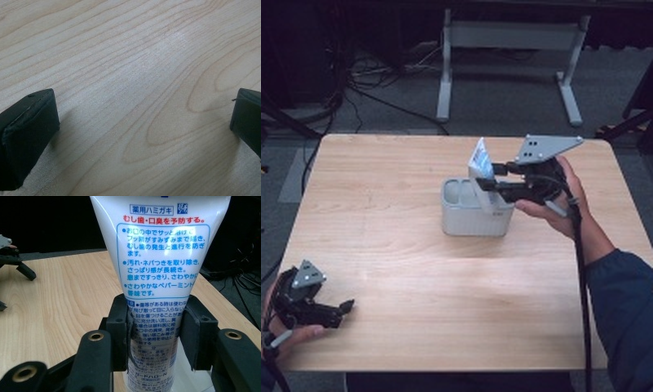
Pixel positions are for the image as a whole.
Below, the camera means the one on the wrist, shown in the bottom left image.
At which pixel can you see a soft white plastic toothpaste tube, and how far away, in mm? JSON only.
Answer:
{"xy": [159, 257], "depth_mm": 73}

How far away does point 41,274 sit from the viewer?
43.3cm

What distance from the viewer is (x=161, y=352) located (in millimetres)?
93

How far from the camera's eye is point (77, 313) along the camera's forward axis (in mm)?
363

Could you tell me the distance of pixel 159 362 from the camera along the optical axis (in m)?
0.095

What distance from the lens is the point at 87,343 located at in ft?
0.214

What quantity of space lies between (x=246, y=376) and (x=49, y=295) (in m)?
0.397

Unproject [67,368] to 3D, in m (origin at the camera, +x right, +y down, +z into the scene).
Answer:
(-0.023, 0.027, 0.066)

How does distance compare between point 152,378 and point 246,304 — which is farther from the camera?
point 246,304

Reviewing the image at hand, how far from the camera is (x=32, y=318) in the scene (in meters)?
0.344

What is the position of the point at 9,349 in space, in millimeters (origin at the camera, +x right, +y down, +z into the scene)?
(-197, 90, 298)

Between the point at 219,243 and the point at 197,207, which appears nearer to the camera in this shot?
the point at 197,207

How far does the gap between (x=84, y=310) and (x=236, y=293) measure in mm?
1592

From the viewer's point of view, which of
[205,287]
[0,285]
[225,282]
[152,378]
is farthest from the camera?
[225,282]

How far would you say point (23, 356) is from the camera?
0.958 ft

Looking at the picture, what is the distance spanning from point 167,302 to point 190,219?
3.6cm

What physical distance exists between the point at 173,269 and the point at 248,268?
6.671 feet

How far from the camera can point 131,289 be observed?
79 millimetres
